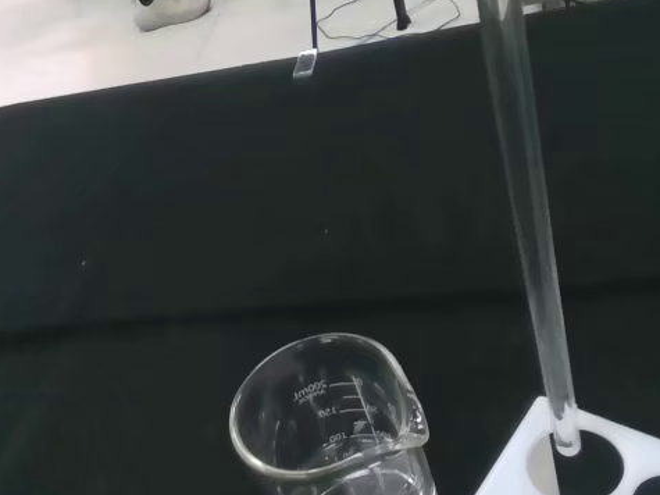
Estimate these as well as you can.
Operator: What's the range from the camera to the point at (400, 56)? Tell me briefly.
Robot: Roughly 72.3 cm.
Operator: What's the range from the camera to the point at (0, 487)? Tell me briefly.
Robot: Roughly 45.8 cm.
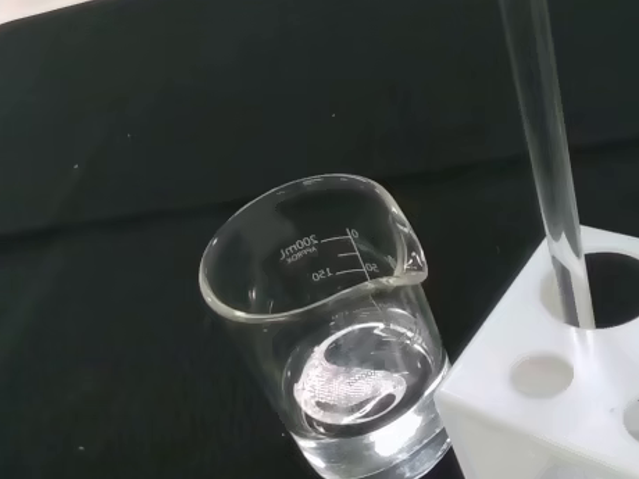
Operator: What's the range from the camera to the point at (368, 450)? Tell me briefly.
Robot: Roughly 29.3 cm.
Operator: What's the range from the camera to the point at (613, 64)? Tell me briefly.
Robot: Roughly 45.2 cm.
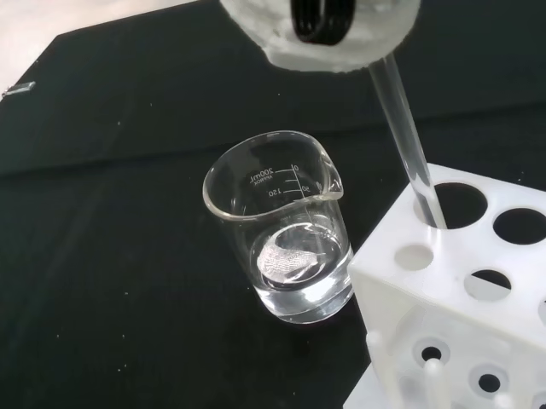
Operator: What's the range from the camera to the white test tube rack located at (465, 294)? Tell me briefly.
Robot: Roughly 19.9 cm.
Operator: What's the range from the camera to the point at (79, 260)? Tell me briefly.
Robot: Roughly 41.5 cm.
